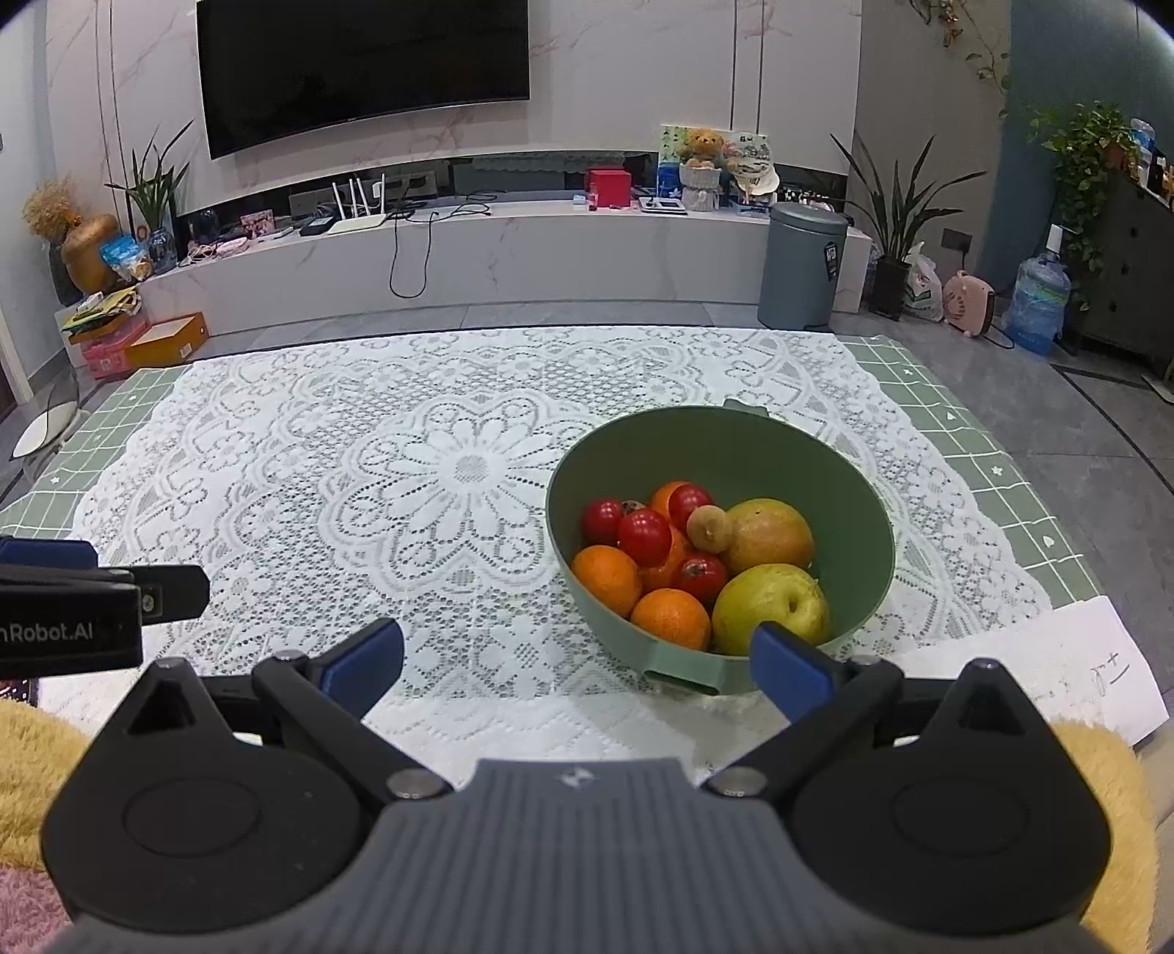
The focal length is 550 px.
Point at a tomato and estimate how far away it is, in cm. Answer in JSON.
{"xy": [646, 534], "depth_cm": 30.8}
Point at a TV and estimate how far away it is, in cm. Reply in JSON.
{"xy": [283, 67], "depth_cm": 125.6}
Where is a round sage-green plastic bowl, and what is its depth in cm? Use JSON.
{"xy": [735, 452], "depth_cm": 36.9}
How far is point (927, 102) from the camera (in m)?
1.40
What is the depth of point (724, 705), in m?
0.29
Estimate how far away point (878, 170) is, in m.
1.61
